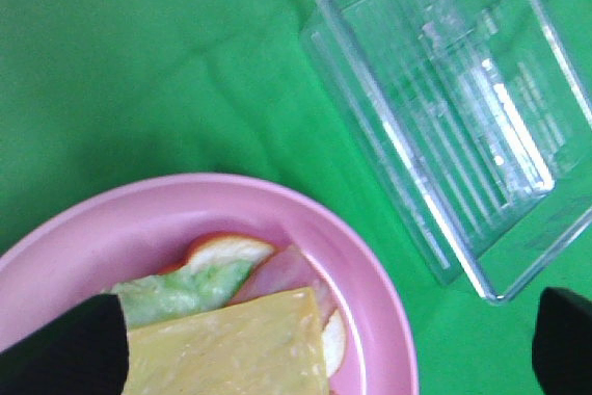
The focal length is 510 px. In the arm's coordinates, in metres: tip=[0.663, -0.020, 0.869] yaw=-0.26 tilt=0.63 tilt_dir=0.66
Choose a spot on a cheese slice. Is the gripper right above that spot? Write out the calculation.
Cheese slice: at (226, 384)
Going straight down, the gripper lands at: (219, 293)
Error right in the picture ≈ 0.004 m
Error up in the picture ≈ -0.037 m
Picture right, in the arm's axes = (cos(yaw), sin(yaw)) = (cos(-0.26), sin(-0.26)) = (0.966, -0.257)
Picture up, in the arm's axes = (-sin(yaw), cos(yaw)) = (0.257, 0.966)
Move = error right × picture right + error up × picture up = 0.004 × (0.966, -0.257) + (-0.037) × (0.257, 0.966) = (-0.006, -0.037) m
New position = tip + move = (0.663, -0.020) + (-0.006, -0.037) = (0.657, -0.057) m
Distance to move = √((-0.006)² + (-0.037)²) = 0.037 m
Lined up (within 0.02 m)? 0.037 ≥ 0.02, so no
